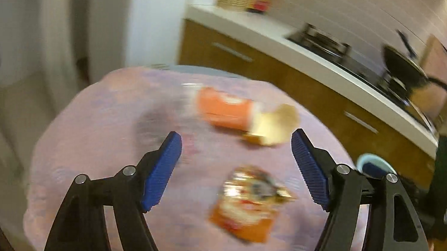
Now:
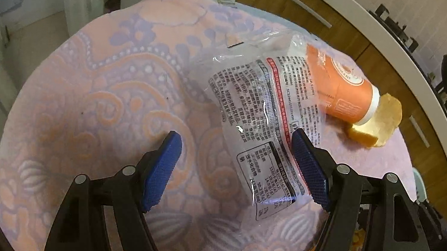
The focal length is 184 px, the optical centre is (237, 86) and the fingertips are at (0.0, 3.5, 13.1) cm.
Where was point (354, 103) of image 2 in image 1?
[238, 115]
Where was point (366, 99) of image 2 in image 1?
[244, 110]
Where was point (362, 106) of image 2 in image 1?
[243, 116]
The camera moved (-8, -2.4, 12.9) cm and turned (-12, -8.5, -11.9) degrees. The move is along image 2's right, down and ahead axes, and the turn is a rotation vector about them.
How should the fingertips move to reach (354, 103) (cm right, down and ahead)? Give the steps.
Same point in image 1: (238, 115)
Lens distortion: too large to triangulate
Estimated depth ≈ 15.9 cm
Right of the camera ≈ 12.0 cm
Down from the camera ≈ 1.8 cm
Offset = (right, down, depth) - fingertips = (12.0, 1.8, 15.9) - (0.0, 3.5, 13.1) = (12.0, -1.7, 2.8) cm
If I closed now, would that point be between the fingertips? no
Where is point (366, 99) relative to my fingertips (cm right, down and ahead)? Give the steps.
Same point in image 1: (244, 110)
Lens distortion: too large to triangulate
Estimated depth ≈ 15.8 cm
Right of the camera ≈ 13.6 cm
Down from the camera ≈ 1.4 cm
Offset = (right, down, depth) - fingertips = (13.6, 1.4, 15.8) - (0.0, 3.5, 13.1) = (13.6, -2.1, 2.7) cm
If I closed now, would that point be between the fingertips? no
